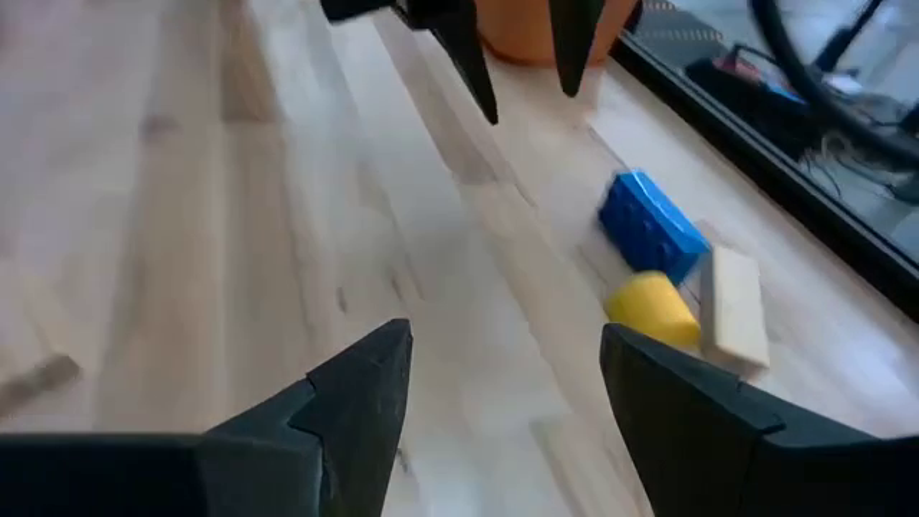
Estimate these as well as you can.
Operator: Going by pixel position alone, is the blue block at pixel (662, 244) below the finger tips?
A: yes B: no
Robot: B
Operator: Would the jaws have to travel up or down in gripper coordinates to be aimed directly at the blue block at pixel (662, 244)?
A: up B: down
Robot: B
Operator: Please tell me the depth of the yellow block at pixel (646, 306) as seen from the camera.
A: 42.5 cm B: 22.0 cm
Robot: B
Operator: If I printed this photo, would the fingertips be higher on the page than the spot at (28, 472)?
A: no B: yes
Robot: B
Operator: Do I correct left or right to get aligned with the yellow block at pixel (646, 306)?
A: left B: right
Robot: B
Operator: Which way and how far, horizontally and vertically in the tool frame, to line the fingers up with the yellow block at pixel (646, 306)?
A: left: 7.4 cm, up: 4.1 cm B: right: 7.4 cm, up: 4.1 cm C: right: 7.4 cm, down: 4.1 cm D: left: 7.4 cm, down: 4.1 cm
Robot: C
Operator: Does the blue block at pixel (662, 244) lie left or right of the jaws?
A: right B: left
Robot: A
